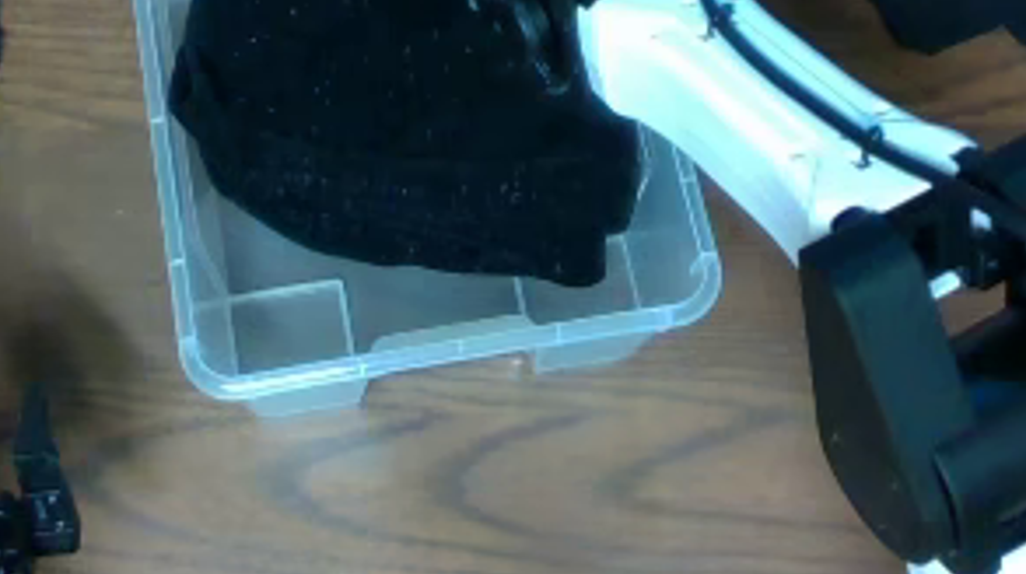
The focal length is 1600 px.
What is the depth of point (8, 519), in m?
0.702
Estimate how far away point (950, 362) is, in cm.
51.6
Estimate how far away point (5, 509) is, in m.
0.701
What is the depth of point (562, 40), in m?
0.693
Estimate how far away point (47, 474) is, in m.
0.724
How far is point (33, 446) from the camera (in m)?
0.725
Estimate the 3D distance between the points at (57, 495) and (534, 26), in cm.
30.1
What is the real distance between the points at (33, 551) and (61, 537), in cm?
1.8
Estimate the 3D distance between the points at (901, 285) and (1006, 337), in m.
0.067
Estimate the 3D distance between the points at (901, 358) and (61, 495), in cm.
38.8
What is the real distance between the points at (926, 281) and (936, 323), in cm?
1.5
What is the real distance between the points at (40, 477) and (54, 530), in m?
0.034
